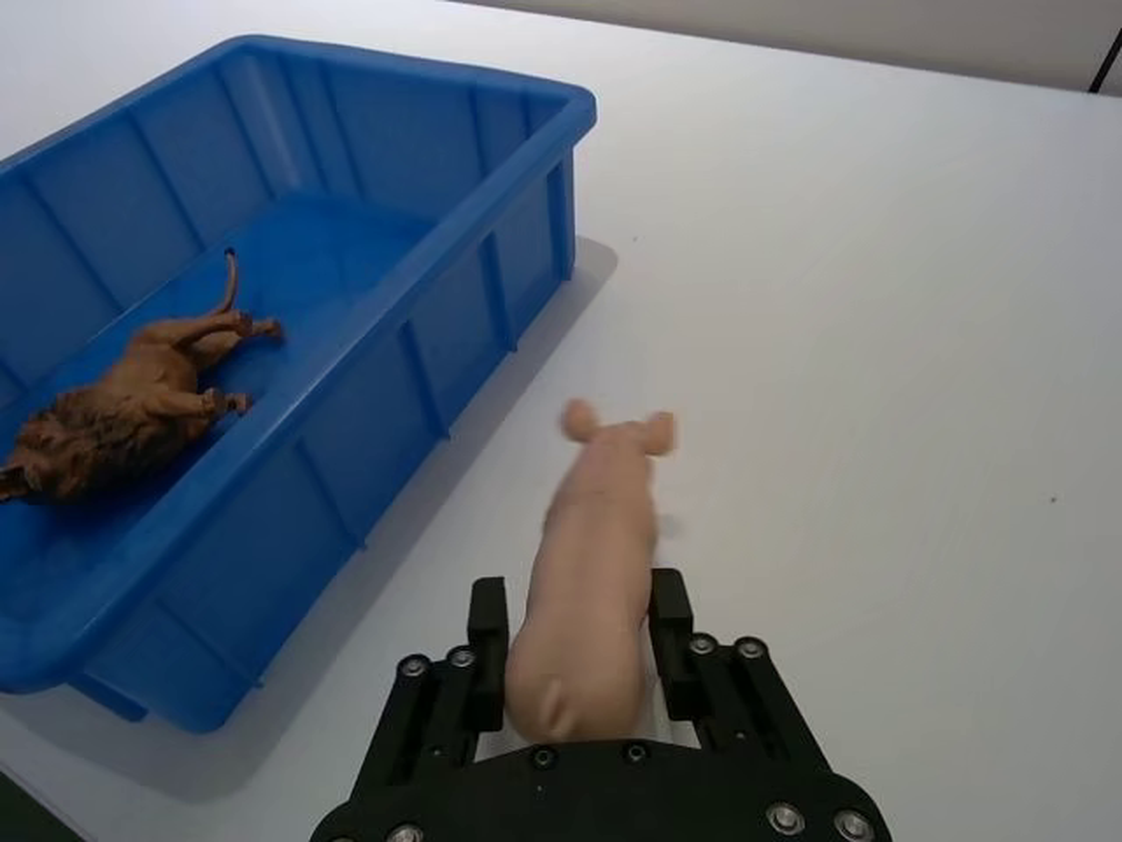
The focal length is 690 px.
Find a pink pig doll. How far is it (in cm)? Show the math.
Pixel: (596, 562)
Opposite edges: (533, 568), (648, 581)
Span in the image = √((648 - 533)² + (581 - 568)²) = 116 px
Physical span ≈ 2.8 cm
Depth = focal length × physical span / span in the image = 690 × 2.8 / 116 = 16.7 cm
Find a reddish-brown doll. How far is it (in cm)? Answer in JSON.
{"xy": [123, 413], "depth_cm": 21.0}
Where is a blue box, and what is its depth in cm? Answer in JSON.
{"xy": [423, 79], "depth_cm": 27.2}
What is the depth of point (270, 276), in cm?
30.4
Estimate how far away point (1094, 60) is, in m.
0.37
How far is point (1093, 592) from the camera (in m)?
0.19
